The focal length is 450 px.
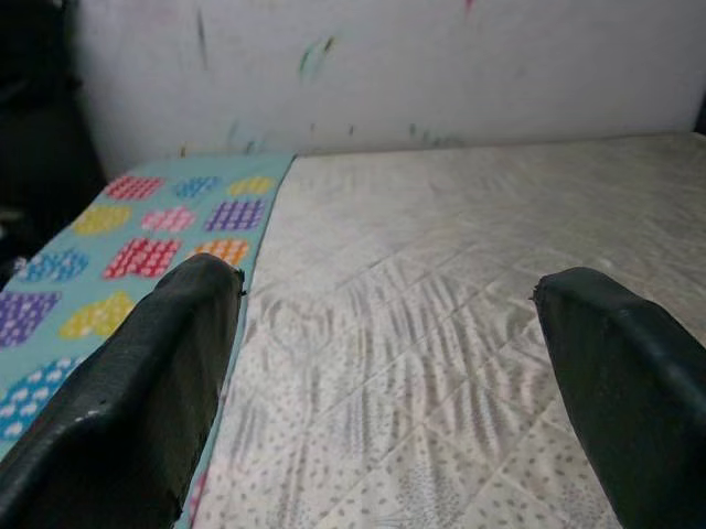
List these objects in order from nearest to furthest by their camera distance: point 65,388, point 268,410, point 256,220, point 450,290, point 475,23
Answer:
point 65,388
point 268,410
point 450,290
point 256,220
point 475,23

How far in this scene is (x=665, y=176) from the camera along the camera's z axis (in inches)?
41.87

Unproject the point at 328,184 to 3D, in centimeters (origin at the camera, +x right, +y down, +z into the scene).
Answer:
(-6.5, -19.3, 113.2)

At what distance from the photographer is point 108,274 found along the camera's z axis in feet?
2.737

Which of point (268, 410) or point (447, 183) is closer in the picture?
point (268, 410)

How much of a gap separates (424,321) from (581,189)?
61.6cm

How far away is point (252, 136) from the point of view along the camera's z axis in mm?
1314

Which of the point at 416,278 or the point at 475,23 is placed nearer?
the point at 416,278

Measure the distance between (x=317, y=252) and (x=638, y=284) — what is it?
21.57 inches

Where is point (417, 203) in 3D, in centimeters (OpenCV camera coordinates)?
(14.3, -13.1, 101.4)

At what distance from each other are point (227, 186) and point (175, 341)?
112.3 centimetres

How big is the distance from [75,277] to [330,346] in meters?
0.530

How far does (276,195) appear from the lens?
1083mm

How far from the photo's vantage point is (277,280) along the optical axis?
79.1 centimetres

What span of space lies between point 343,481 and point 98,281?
60.6 cm

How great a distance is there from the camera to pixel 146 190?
1.131m

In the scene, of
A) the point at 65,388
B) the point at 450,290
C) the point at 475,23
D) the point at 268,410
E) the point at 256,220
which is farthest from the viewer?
the point at 475,23

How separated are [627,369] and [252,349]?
617 millimetres

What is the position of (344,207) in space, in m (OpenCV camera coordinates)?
(-0.021, -0.121, 1.018)

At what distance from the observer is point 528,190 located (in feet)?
3.439

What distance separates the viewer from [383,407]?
0.545 metres

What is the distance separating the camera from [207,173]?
1.211 meters

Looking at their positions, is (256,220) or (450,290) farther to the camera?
(256,220)
